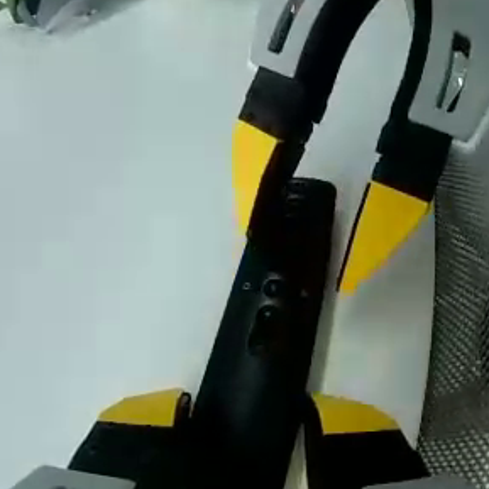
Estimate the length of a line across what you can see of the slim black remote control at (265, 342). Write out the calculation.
Real span ~ 3.7 cm
Edges: (219, 330), (312, 354)
Span in pixels = sqrt((312 - 219)**2 + (354 - 330)**2) = 96 px
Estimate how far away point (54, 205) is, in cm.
18.9
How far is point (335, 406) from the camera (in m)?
0.090
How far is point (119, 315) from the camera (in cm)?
14.6
